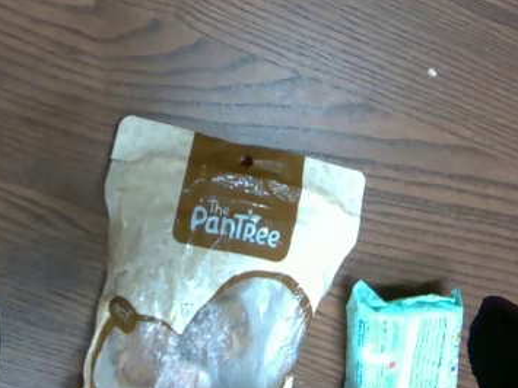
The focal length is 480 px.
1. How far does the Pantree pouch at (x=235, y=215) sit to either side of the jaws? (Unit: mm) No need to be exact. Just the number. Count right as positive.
10
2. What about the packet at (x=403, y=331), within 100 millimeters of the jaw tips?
No.
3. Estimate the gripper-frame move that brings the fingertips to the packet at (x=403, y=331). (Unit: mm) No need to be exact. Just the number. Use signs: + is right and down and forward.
[113, 152, 142]
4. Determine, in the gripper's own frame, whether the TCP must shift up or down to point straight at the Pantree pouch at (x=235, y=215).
down
